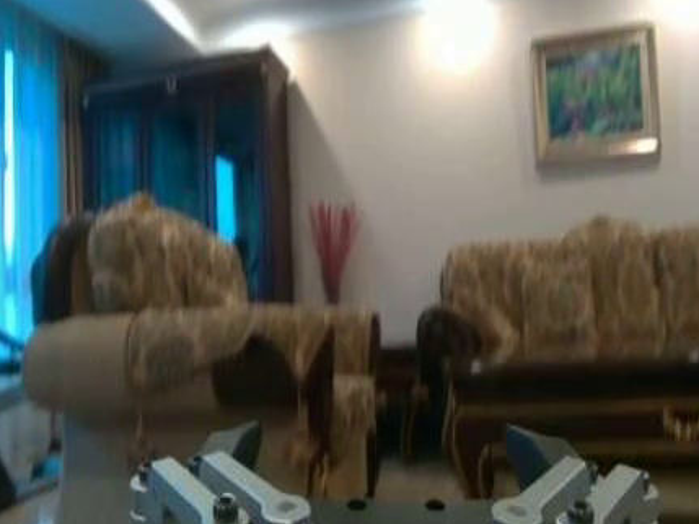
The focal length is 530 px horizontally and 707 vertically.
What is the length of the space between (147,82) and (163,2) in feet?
1.44

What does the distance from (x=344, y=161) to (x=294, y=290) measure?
80.5 centimetres

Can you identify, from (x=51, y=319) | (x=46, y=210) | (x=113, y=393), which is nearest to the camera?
(x=113, y=393)

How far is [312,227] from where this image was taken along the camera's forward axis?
375.1 centimetres

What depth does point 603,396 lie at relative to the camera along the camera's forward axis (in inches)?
60.18

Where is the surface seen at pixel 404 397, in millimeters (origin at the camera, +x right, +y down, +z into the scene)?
(299, 546, 2844)

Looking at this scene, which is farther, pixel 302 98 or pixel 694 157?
pixel 302 98

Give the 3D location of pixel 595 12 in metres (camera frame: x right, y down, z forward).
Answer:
(1.667, -1.273, 3.534)

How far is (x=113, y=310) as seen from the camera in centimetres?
173.1

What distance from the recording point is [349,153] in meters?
3.91

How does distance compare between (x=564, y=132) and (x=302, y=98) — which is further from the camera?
(x=302, y=98)

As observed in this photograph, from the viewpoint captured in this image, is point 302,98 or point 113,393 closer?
point 113,393

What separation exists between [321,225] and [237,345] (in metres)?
2.32

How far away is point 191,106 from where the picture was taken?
12.484 feet

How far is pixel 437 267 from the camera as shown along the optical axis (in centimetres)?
369.9

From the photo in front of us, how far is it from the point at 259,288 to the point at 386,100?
4.593 feet

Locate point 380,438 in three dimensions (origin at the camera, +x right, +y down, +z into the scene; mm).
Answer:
(171, 727, 2907)

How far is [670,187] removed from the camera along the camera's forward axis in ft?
11.02

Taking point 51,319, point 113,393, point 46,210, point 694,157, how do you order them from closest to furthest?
point 113,393 → point 51,319 → point 694,157 → point 46,210

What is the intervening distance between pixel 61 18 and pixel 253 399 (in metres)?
3.32

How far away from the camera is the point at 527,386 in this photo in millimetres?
1580

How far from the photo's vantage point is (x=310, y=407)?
5.240ft

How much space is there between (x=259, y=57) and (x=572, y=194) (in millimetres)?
2236
